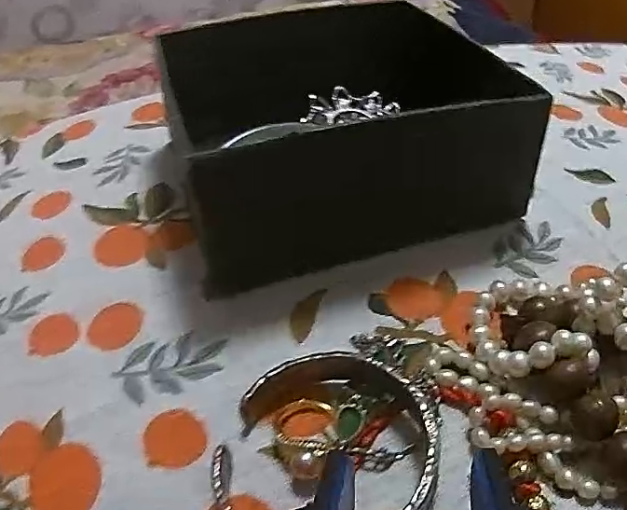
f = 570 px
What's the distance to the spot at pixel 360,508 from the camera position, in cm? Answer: ~13.6 centimetres
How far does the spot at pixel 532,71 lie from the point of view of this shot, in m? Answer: ~0.347 metres
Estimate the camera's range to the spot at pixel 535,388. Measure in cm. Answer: ~15.0 centimetres
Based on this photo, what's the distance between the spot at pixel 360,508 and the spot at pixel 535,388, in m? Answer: ~0.060 metres
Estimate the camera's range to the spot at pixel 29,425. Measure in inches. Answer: ~6.3 inches
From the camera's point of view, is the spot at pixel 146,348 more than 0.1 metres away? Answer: Yes
